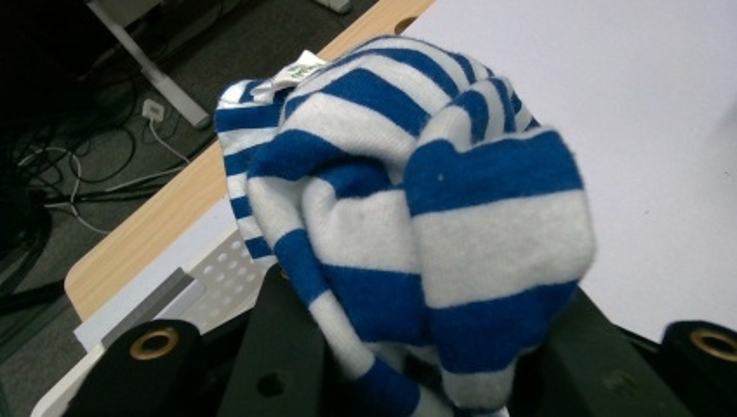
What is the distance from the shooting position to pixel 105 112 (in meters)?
1.590

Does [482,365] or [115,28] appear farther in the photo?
[115,28]

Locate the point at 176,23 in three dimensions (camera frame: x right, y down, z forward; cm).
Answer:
(-90.4, -87.2, 175.9)

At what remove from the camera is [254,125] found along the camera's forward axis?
110 mm

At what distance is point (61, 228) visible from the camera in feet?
4.455

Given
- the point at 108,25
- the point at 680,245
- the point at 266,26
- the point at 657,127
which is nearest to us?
the point at 680,245

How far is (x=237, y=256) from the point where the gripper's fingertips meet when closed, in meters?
0.250

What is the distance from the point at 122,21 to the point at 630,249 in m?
1.696

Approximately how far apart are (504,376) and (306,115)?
5.6 cm

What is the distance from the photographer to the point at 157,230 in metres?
0.456

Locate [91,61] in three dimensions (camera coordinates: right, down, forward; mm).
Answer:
(-1237, -657, 1667)

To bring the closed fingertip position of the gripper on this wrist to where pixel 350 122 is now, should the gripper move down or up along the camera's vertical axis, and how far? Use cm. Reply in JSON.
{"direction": "up", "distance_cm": 2.3}

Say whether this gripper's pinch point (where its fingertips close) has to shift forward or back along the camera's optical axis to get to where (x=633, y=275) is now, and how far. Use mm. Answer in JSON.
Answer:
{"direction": "forward", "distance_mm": 196}

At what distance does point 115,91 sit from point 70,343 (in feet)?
3.484

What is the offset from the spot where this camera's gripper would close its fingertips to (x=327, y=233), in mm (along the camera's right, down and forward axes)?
(-17, -3, -48)

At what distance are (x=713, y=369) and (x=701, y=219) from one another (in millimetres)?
346

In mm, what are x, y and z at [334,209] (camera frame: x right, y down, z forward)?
(-6, 0, 66)

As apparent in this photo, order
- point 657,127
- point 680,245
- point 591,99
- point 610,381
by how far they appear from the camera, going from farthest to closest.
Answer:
point 591,99, point 657,127, point 680,245, point 610,381

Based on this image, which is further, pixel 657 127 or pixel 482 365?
pixel 657 127

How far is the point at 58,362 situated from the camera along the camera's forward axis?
115.5 cm

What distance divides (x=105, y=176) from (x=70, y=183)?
15.3cm

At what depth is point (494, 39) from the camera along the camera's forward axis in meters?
0.456

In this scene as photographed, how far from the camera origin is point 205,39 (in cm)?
166.3

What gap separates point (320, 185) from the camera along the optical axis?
68 mm

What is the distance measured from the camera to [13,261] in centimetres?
131.8

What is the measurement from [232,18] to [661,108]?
177.9 cm

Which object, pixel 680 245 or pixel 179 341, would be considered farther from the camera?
pixel 680 245
